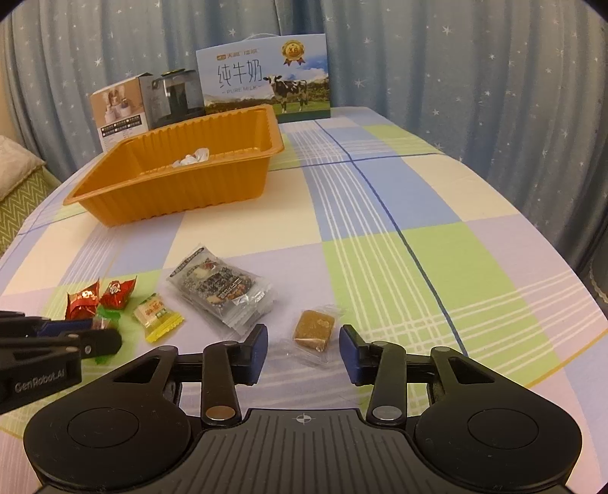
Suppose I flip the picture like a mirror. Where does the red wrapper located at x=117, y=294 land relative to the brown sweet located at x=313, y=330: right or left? right
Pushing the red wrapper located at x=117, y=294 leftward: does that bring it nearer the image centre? no
